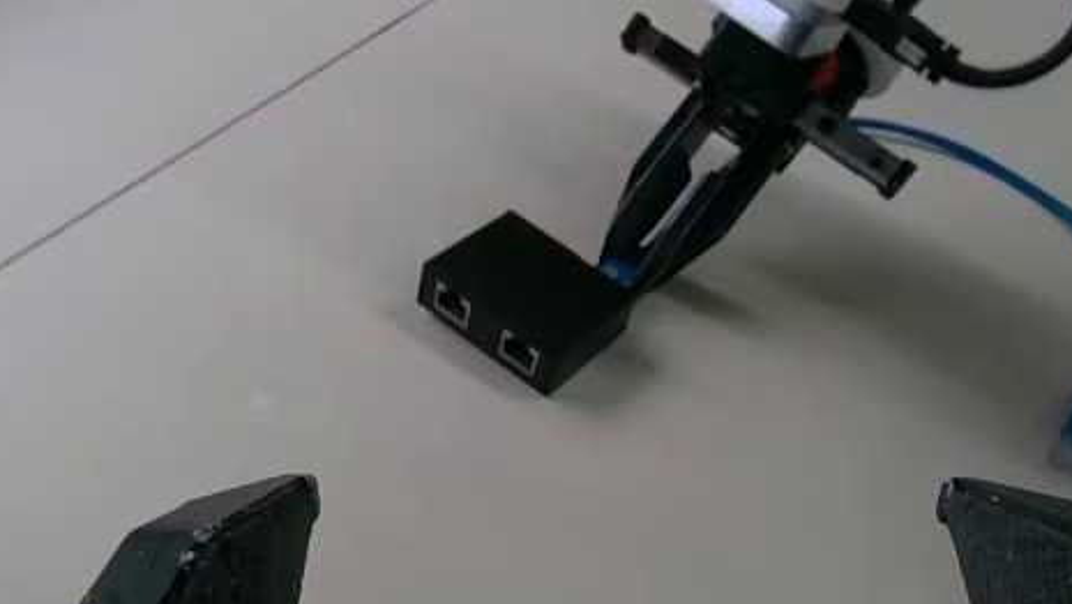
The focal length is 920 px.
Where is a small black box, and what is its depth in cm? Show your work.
Position in the image: (510, 289)
Edge pixels: (454, 247), (598, 351)
Span in the image = √((598 - 454)² + (351 - 247)²) = 178 px
Real span ≈ 5.7 cm
Distance = focal length · real span / span in the image = 920 · 5.7 / 178 = 29.5 cm
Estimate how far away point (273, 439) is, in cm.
25.5
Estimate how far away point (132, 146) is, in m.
0.325
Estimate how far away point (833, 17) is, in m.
0.270
